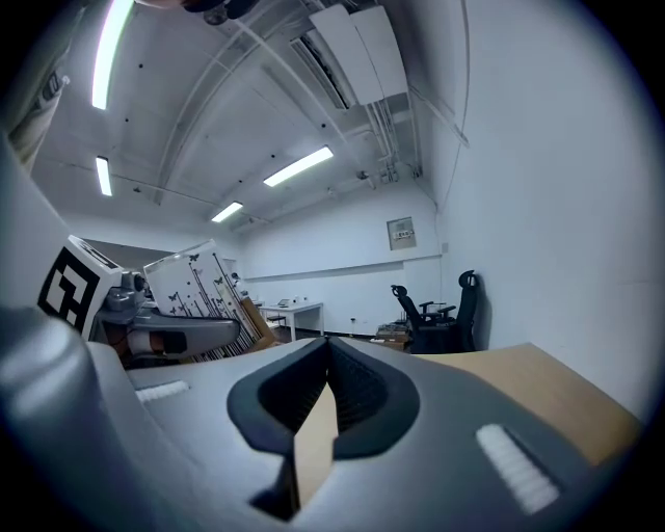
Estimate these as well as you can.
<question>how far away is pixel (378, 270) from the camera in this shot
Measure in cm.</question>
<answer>About 279.0 cm from the camera.</answer>
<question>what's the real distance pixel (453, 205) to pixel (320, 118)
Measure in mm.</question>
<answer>Close to 1984 mm.</answer>
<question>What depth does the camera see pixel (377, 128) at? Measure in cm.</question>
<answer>It's roughly 160.4 cm from the lens.</answer>
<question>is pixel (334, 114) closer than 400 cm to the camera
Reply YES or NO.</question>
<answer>YES</answer>
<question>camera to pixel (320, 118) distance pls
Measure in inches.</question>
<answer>Depth: 65.8 in.</answer>
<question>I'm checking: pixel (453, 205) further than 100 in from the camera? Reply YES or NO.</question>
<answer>NO</answer>
